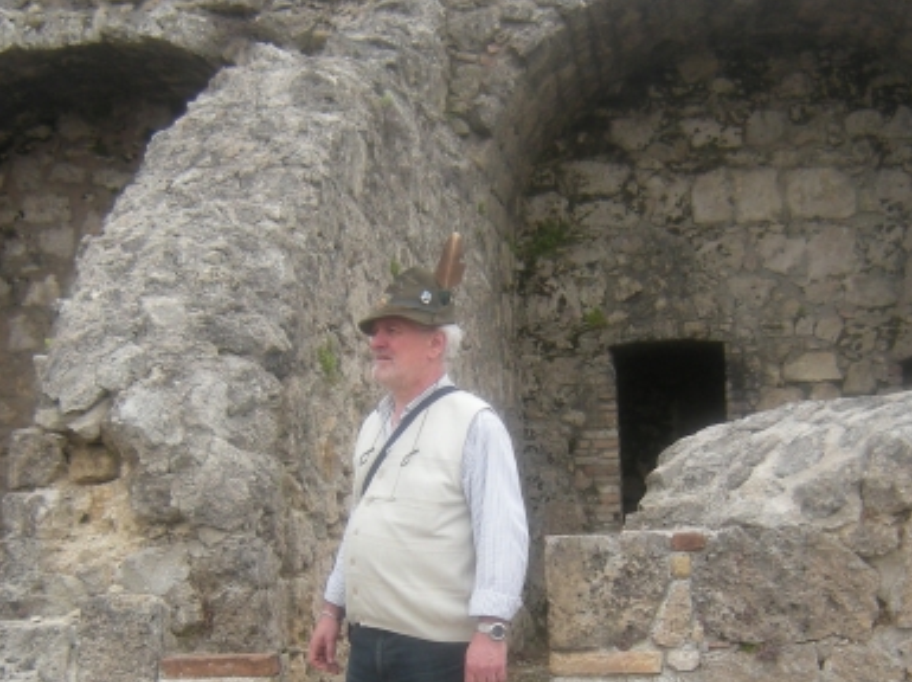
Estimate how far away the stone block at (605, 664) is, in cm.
400.9
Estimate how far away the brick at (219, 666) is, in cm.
407.3
